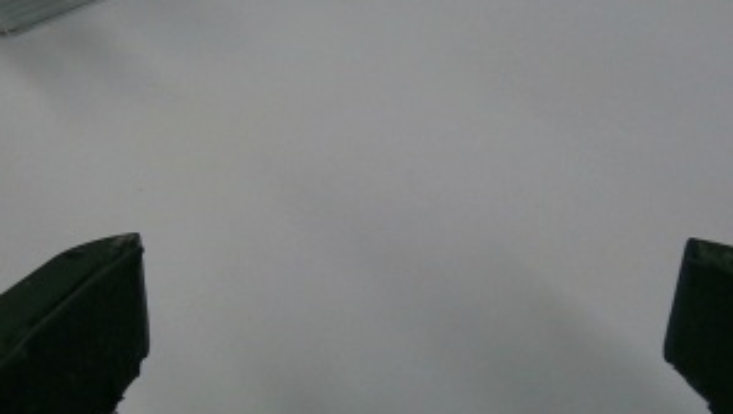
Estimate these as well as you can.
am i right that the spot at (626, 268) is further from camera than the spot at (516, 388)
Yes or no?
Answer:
yes
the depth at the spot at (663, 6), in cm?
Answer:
30.8 centimeters
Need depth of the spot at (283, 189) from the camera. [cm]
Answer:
22.3 centimeters
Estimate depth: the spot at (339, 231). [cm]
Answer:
20.8 centimeters
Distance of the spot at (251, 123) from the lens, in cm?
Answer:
25.1 centimeters
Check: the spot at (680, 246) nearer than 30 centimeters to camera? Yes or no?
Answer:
yes
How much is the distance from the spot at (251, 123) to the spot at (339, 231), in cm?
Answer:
7.9 centimeters
